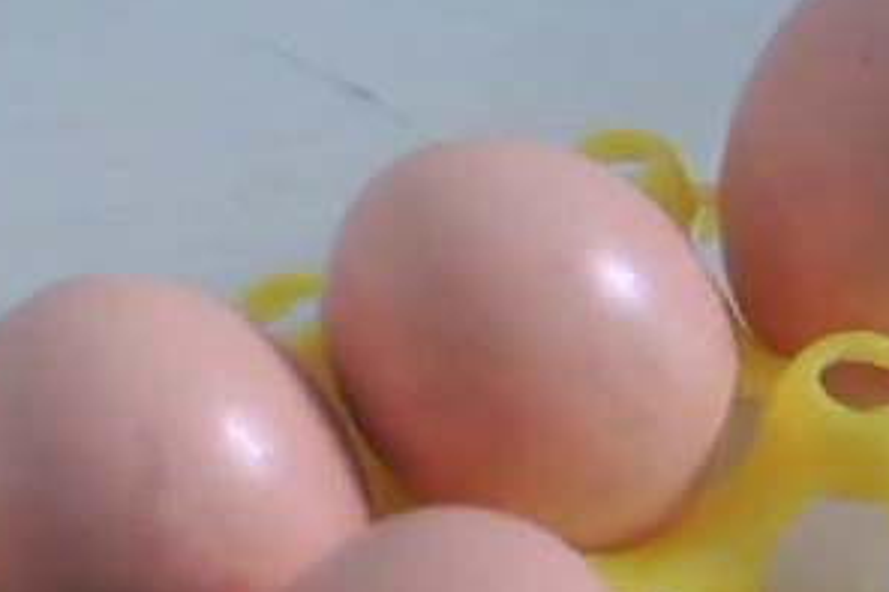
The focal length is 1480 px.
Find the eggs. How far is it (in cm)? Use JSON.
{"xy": [530, 335], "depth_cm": 15.1}
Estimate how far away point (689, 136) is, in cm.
26.2
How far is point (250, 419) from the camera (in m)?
0.145
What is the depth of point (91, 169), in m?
0.266
